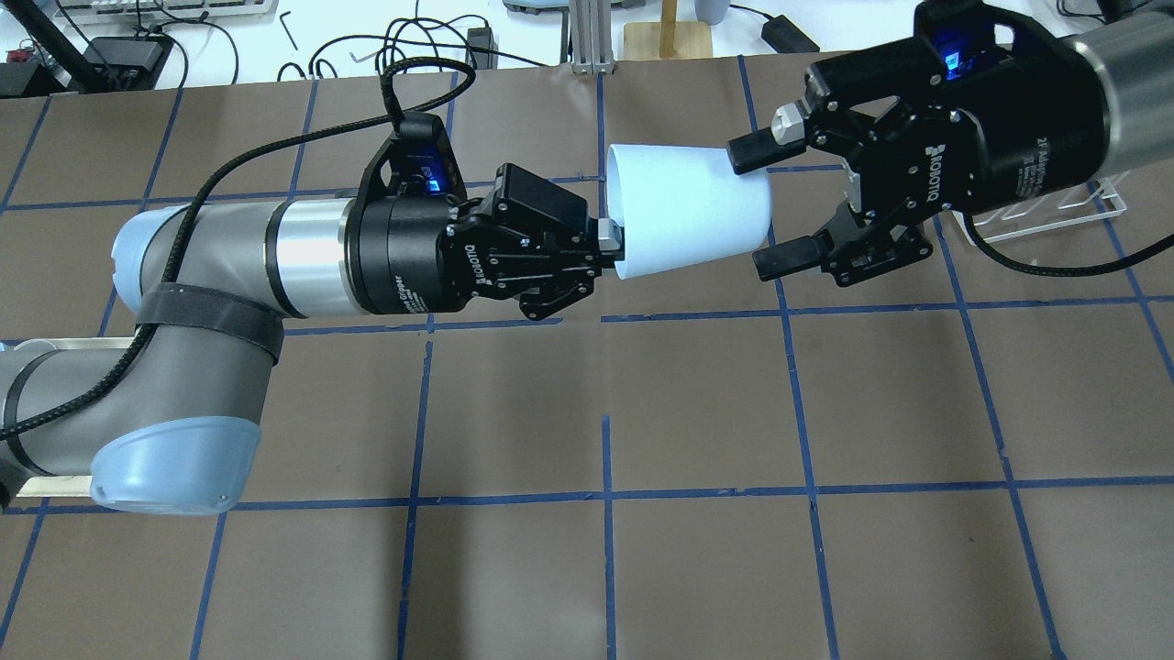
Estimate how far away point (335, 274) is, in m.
0.380
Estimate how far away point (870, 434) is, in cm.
79.9
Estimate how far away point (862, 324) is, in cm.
86.2
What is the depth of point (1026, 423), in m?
0.796
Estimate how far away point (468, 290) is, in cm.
42.2
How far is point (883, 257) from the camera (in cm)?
39.9
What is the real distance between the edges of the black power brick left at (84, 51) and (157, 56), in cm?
11.9
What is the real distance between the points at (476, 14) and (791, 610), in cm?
116.3
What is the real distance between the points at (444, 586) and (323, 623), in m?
0.145
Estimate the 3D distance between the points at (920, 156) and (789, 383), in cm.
52.7
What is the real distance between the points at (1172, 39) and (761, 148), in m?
0.189
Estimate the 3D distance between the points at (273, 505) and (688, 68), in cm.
89.8
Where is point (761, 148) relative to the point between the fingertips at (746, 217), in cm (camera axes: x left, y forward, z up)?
0.3, -4.7, 2.8
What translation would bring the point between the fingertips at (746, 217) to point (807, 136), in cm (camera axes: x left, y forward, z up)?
-1.8, -5.3, 3.2
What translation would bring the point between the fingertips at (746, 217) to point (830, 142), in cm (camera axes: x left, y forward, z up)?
-3.0, -5.3, 2.9
